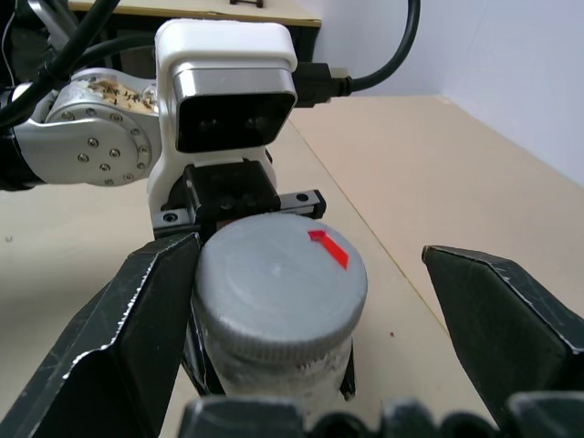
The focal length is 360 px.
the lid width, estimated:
4 centimetres
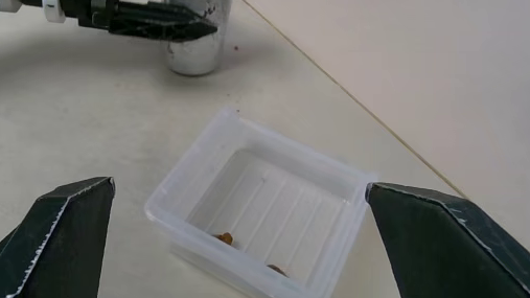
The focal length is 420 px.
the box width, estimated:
12 centimetres
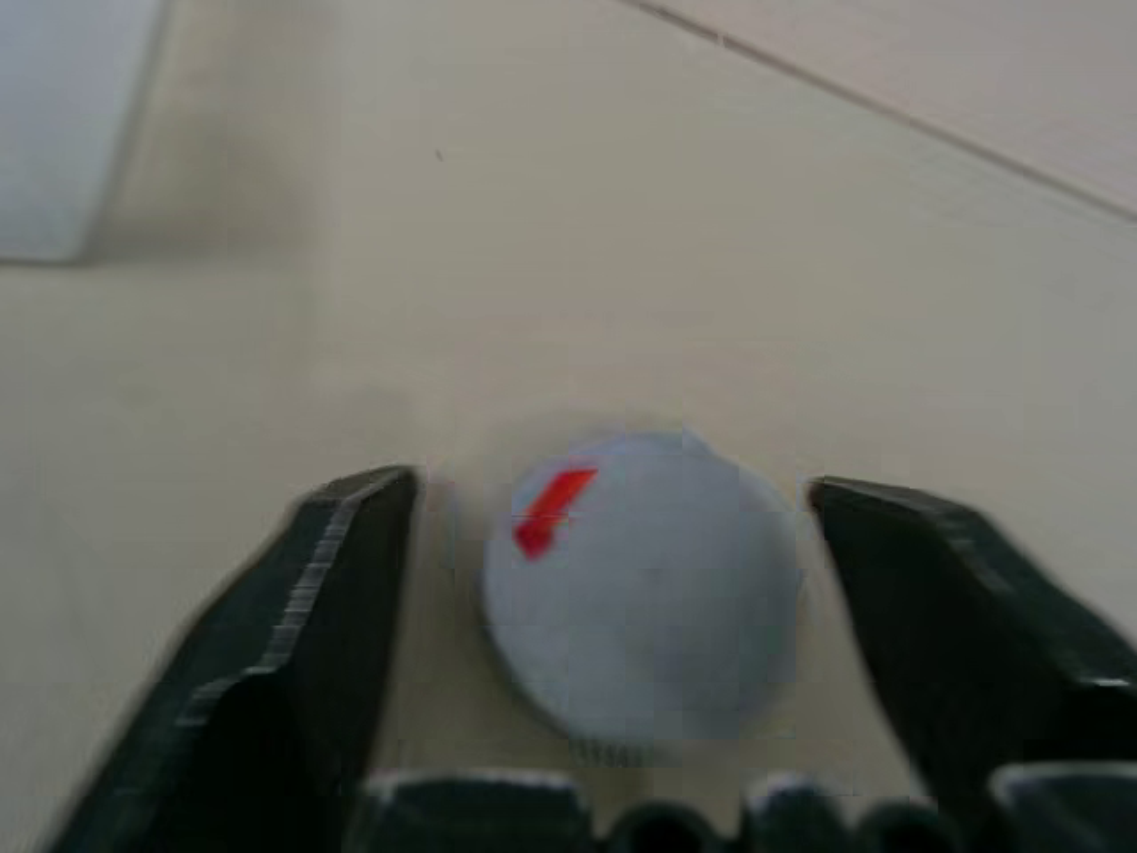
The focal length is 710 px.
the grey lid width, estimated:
4 centimetres
